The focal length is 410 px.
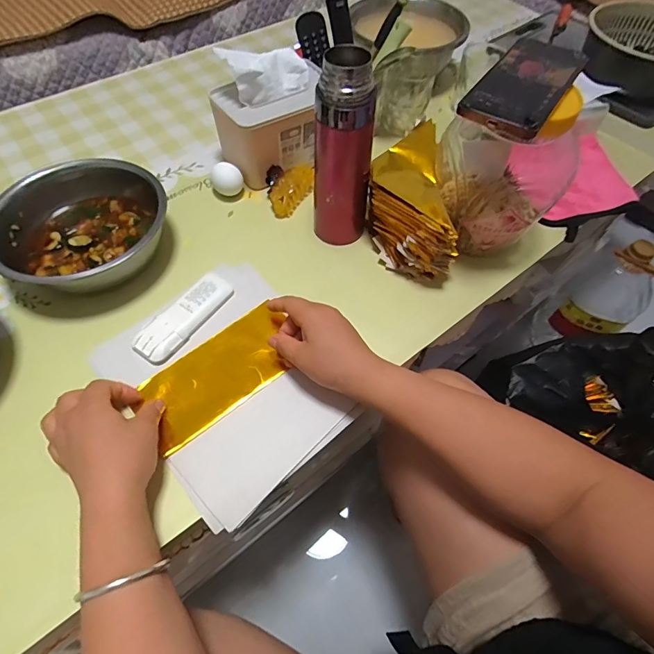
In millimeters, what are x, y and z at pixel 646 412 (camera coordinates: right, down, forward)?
(604, 161, 771)

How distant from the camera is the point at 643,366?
0.81 meters

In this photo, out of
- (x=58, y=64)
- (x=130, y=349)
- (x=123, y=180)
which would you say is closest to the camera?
(x=130, y=349)

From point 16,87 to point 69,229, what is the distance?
0.77m

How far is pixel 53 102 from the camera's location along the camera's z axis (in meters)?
0.70

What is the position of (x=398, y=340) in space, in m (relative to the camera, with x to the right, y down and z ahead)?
(0.091, 0.017, 0.516)

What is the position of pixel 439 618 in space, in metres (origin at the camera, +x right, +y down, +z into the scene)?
(0.124, 0.321, 0.449)

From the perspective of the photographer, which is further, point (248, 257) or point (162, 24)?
point (162, 24)

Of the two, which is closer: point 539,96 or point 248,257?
point 539,96

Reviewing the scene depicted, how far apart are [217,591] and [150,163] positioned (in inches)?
33.21

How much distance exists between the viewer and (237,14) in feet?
3.99

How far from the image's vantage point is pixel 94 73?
107.1cm

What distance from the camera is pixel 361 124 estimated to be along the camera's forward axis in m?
0.42

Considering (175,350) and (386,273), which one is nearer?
(175,350)

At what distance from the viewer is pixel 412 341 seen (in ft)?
1.69

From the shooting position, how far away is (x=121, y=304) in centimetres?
50.7

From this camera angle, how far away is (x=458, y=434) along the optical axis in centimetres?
35.7

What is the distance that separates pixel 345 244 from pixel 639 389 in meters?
0.65

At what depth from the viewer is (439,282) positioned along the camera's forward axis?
0.50 metres

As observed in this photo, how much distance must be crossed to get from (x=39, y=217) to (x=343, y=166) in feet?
1.28

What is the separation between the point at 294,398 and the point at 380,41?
52.4 centimetres

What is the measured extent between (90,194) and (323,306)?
33.8cm

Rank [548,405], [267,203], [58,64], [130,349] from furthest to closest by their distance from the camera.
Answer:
[58,64] → [548,405] → [267,203] → [130,349]
